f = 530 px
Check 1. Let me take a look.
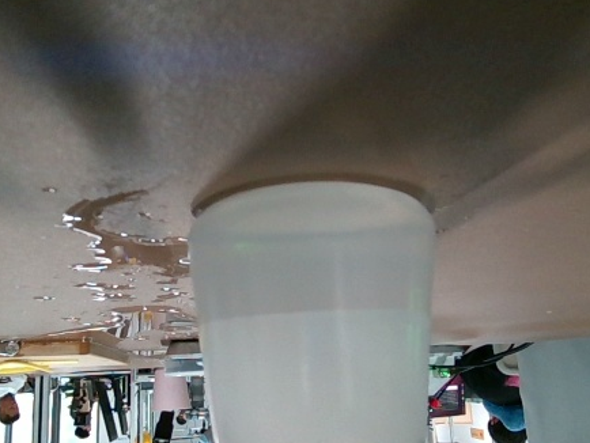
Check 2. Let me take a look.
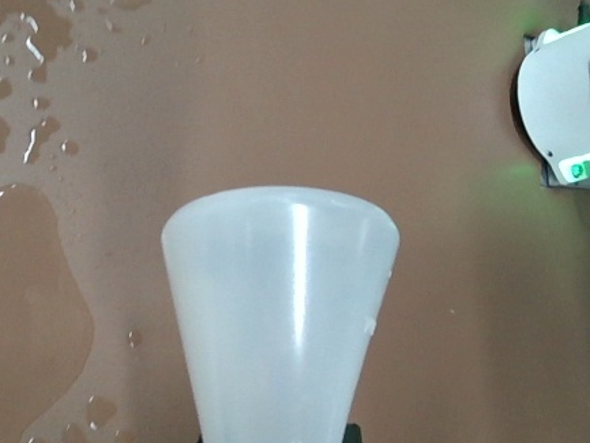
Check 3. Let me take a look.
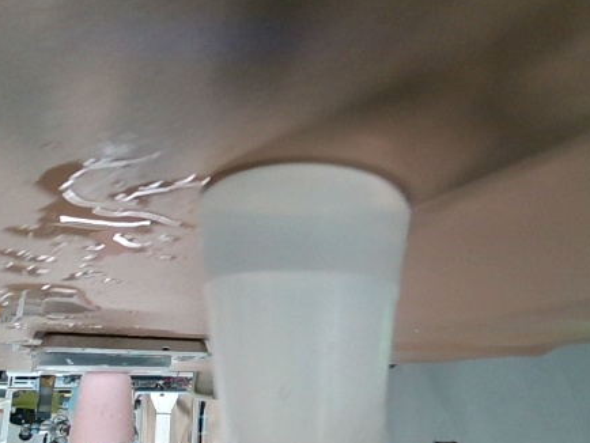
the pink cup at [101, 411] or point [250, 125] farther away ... the pink cup at [101, 411]
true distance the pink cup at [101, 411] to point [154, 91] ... 58cm
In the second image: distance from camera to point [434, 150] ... 53cm
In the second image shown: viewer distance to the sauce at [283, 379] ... 12cm
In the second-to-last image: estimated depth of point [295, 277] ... 12cm
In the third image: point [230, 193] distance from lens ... 16cm
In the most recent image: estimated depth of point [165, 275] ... 30cm
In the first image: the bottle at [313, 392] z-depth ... 12cm
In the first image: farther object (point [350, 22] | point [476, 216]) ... point [476, 216]
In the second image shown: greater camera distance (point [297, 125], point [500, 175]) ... point [500, 175]
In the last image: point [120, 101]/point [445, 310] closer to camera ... point [120, 101]
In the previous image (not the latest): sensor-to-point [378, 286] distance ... 13cm
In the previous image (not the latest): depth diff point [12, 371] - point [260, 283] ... 19cm
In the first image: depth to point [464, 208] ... 16cm
